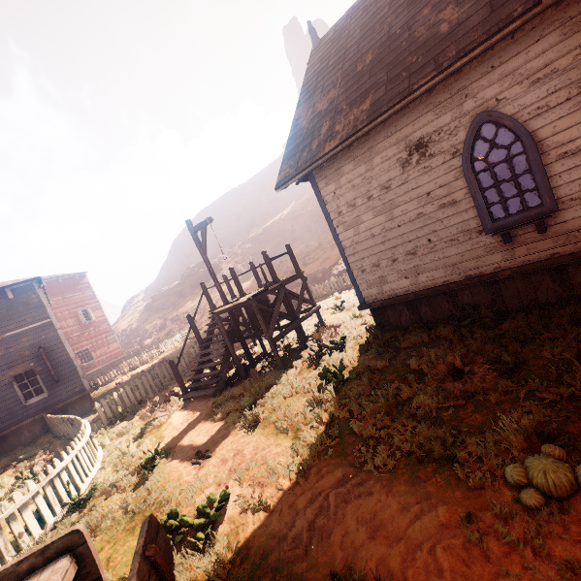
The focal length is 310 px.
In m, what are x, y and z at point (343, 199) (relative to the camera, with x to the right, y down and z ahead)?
(1.40, -2.39, 8.16)

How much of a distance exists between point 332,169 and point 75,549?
8170mm

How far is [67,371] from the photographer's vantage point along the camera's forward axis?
15.5 m

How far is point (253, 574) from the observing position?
3.18 meters

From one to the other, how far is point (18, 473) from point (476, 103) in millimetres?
16291

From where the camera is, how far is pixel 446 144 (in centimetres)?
637

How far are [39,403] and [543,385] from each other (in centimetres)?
1898

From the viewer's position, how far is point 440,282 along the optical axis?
7.31m

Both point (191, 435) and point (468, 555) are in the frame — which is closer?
point (468, 555)

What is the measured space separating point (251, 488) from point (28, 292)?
53.8 feet

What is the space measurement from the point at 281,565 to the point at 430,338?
5257 mm

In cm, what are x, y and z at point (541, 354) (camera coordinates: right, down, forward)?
(389, 99, 476)

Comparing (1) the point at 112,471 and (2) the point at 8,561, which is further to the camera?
(1) the point at 112,471

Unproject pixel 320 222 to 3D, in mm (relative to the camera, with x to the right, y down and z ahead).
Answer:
(4438, -9938, 45624)

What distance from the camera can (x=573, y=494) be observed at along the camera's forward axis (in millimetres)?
2663

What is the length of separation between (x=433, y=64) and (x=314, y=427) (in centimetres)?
701

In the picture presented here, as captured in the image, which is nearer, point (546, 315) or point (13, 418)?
point (546, 315)

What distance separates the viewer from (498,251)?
6.40 metres

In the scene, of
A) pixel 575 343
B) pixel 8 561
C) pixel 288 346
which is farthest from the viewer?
pixel 288 346

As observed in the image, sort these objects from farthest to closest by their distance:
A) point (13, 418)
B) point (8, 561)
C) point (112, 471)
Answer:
point (13, 418)
point (112, 471)
point (8, 561)

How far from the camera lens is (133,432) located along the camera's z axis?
924 cm

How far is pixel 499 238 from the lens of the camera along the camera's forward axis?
249 inches

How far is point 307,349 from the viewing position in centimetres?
999
